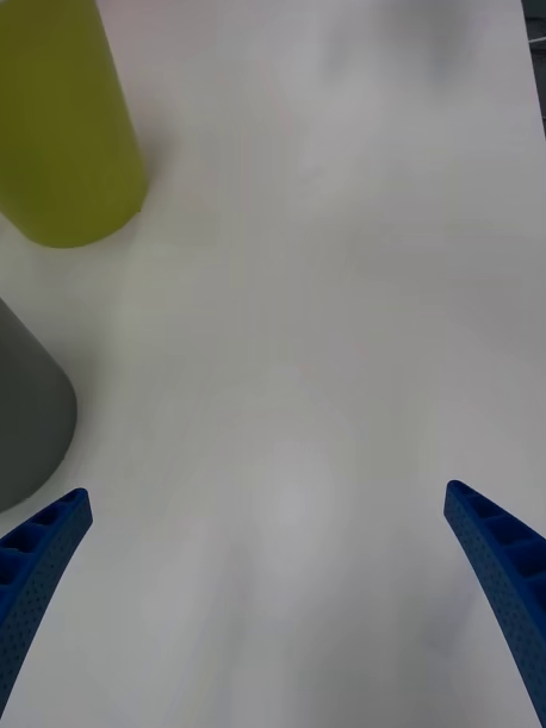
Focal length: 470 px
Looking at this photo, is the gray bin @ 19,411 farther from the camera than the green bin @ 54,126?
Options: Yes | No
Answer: No
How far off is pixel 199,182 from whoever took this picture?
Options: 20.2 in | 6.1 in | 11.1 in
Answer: 20.2 in
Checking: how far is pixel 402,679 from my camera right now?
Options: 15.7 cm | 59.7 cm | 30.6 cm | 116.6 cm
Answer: 30.6 cm
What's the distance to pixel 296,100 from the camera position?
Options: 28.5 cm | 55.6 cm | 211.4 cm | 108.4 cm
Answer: 55.6 cm
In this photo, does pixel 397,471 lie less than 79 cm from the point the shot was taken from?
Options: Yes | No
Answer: Yes
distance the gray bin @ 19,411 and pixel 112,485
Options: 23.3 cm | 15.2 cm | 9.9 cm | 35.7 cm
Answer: 9.9 cm
